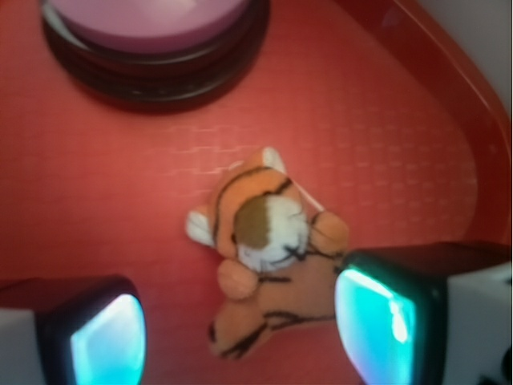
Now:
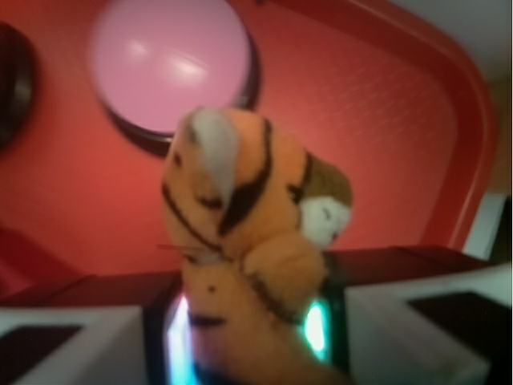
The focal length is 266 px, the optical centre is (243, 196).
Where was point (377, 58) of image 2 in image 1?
[407, 85]
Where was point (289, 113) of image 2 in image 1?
[281, 103]
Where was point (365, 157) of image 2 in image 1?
[359, 199]
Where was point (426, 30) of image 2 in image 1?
[473, 71]
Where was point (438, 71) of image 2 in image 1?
[473, 128]
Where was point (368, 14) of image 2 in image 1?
[413, 27]
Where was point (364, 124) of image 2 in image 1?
[370, 157]
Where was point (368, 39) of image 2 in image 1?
[403, 59]
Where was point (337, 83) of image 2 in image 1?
[353, 93]
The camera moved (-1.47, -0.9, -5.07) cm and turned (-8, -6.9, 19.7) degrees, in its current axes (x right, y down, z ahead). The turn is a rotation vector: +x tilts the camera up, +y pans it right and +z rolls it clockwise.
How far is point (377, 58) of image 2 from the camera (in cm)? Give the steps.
In image 1: (407, 85)
Lens distortion: too large to triangulate
Estimated depth ≈ 14.7 cm
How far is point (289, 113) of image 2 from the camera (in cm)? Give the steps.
In image 1: (281, 103)
Lens distortion: small
Corrected for the turn = (281, 103) rotated by (8, 6.9, -19.7) degrees = (274, 43)
Disparity in y = 43 − 113 = -70 px
Pixels from centre = 43 − 196 = -153 px
Depth = (focal length × move down − pixels from centre × move ahead) / disparity = (266 × (-0.9) − (-153) × (-5.07)) / (-70) = (-239.4 − 775.71) / (-70) = -1015.11 / (-70) = 14.5 cm
